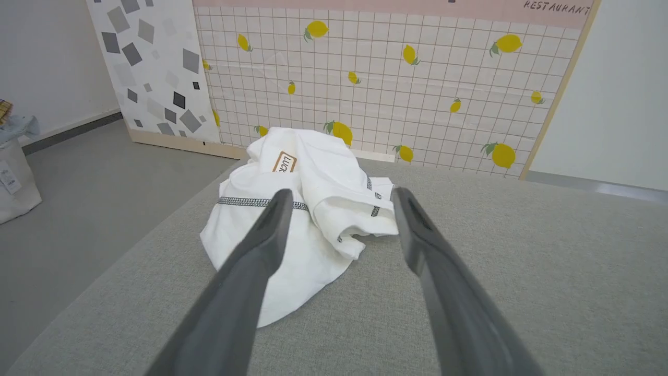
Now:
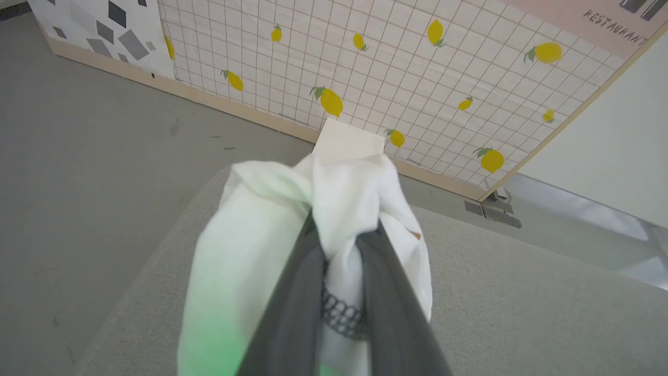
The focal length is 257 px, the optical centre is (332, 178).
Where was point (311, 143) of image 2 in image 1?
hidden
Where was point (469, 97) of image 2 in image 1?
[457, 99]
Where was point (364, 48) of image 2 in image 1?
[358, 81]
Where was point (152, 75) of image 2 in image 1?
[203, 143]
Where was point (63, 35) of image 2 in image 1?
[141, 125]
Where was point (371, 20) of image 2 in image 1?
[358, 58]
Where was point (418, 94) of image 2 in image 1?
[411, 108]
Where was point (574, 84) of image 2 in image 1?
[545, 63]
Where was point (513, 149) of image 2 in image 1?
[518, 138]
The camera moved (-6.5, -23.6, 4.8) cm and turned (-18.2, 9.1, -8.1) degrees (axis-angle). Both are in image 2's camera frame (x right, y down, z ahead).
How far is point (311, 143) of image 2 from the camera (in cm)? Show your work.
Same point in image 1: hidden, so can't triangulate
Depth ≈ 99.9 cm
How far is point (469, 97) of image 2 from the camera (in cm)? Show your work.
Same point in image 1: (457, 99)
Lens distortion: small
Without the rotation = (457, 99) rotated by (18.2, -9.1, 8.1) degrees = (440, 25)
Shift in y = 25 - 97 = -72 px
Pixels from centre = 25 - 178 = -153 px
Depth = (focal length * move down - pixels from centre * move ahead) / shift = (257 * (-23.6) - (-153) * 4.8) / (-72) = (-6065.2 - (-734.4)) / (-72) = -5330.8 / (-72) = 74.0 cm
